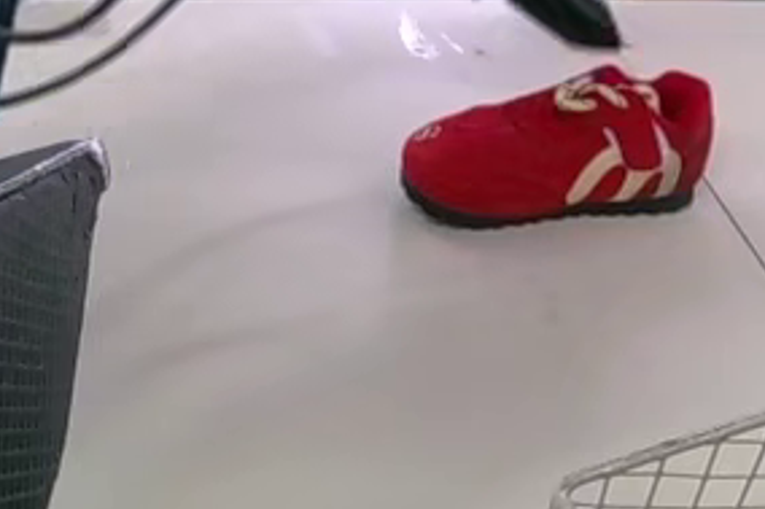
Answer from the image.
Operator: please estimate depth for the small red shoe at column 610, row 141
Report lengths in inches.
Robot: 20.5 in
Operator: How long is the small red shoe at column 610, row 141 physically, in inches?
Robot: 6.4 in
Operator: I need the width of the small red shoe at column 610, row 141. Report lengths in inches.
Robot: 2.6 in
